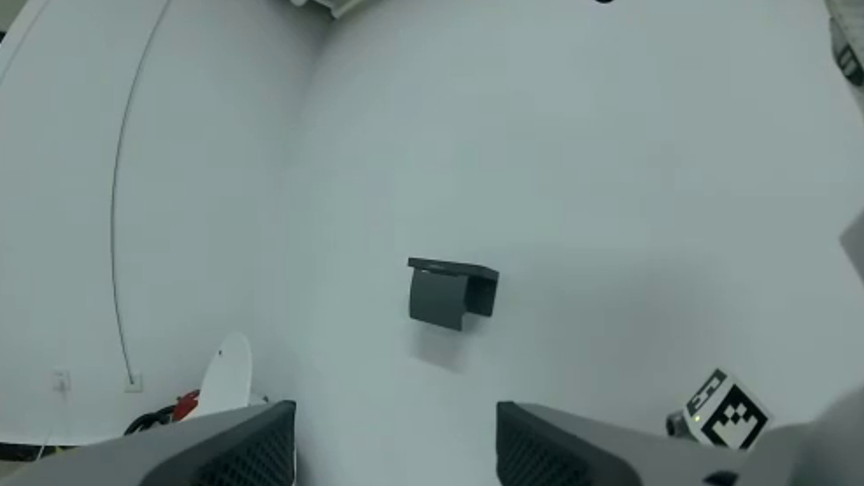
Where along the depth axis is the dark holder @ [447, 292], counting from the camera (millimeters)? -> 515 mm from the camera.
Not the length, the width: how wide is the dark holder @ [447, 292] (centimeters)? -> Just about 12.9 cm.
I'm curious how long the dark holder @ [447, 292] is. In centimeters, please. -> I'd put the dark holder @ [447, 292] at 18.1 cm.
